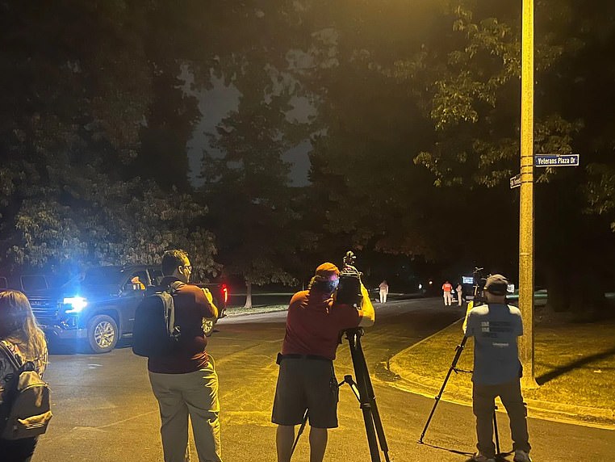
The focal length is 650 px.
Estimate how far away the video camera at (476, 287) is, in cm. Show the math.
Edge pixels: (476, 267), (471, 307)
Physical span ≈ 39.8 cm
Apparent span = √((476 − 471)² + (307 − 267)²) = 40 px
Depth = focal length × physical span ÷ apparent span = 650 × 39.8 ÷ 40 = 646.7 cm
